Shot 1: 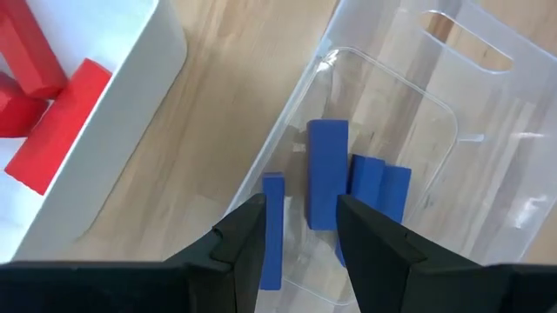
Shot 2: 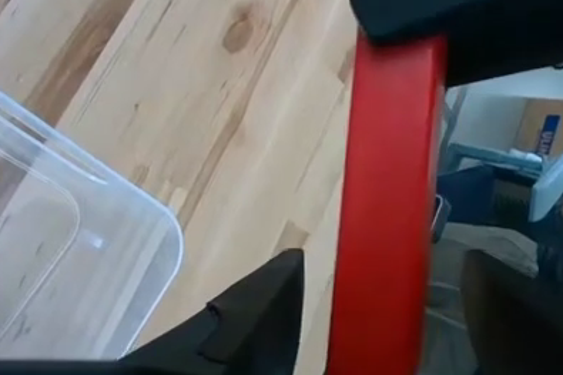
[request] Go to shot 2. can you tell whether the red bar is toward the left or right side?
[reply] right
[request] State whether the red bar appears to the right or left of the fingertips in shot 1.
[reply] left
